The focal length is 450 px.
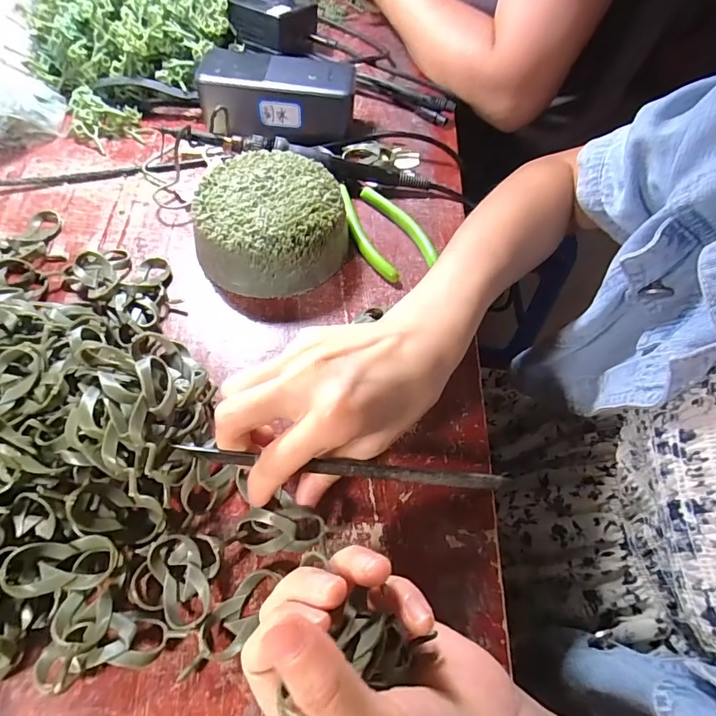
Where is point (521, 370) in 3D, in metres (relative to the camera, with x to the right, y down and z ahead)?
(0.139, 0.011, 0.385)

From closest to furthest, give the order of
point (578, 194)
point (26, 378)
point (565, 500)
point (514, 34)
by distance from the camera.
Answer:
1. point (26, 378)
2. point (578, 194)
3. point (565, 500)
4. point (514, 34)

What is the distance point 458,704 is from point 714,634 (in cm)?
12.6

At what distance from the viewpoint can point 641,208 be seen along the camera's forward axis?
10.67 inches

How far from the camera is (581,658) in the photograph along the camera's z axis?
0.267 meters

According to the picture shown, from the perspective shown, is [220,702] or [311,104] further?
[311,104]

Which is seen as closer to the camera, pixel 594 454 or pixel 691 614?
pixel 691 614

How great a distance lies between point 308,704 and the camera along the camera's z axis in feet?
0.437

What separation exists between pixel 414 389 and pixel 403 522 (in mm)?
79

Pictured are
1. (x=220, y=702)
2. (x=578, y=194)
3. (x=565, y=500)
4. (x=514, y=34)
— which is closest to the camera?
(x=220, y=702)

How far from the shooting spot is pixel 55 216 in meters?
0.340

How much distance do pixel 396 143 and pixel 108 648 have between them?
16.05 inches

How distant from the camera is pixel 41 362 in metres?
0.226

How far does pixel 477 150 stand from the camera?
56.9 cm

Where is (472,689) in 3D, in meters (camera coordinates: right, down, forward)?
(0.043, 0.124, 0.170)

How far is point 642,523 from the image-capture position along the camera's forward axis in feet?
0.996

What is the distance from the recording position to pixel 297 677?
0.444 ft

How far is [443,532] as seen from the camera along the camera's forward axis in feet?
0.802

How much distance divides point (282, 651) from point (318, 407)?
0.090 metres

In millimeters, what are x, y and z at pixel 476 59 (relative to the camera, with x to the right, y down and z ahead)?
(113, -284, 431)

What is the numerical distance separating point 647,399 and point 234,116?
378 millimetres

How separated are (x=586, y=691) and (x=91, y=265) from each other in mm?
398

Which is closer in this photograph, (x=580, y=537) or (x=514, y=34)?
(x=580, y=537)
